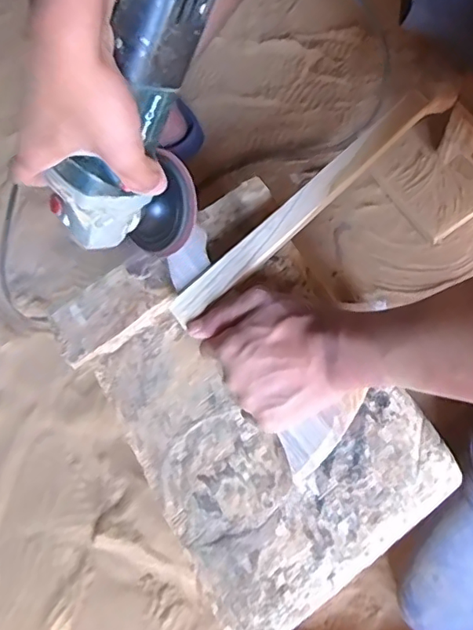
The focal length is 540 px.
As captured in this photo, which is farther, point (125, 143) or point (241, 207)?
point (241, 207)

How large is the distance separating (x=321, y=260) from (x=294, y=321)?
0.262m

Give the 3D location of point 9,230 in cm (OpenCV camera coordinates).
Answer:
(-30.4, -12.9, 79.6)

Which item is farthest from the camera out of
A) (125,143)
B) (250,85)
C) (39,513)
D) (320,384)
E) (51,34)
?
(250,85)

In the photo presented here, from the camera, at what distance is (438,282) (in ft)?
2.107

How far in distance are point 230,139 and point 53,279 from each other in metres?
0.298

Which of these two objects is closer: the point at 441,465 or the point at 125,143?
the point at 125,143

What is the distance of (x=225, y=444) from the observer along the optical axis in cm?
49.3

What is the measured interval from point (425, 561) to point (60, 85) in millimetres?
496

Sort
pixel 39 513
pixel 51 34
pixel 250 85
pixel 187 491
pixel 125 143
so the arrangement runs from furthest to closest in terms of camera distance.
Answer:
1. pixel 250 85
2. pixel 39 513
3. pixel 187 491
4. pixel 125 143
5. pixel 51 34

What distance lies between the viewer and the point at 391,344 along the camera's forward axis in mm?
351

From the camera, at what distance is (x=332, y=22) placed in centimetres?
76.4

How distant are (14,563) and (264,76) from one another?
65.8cm

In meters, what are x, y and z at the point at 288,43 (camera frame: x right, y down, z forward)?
(0.078, -0.426, 0.768)

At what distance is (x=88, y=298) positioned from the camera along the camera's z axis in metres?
0.545

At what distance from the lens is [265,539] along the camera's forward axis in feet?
1.542

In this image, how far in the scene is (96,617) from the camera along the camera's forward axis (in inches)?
25.44

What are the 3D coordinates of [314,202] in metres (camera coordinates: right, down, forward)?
(0.074, -0.107, 0.485)

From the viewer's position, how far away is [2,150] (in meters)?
0.837

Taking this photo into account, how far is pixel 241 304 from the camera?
454 mm

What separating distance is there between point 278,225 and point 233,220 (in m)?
0.060

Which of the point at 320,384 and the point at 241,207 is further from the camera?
the point at 241,207

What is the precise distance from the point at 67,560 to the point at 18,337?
25.0 cm
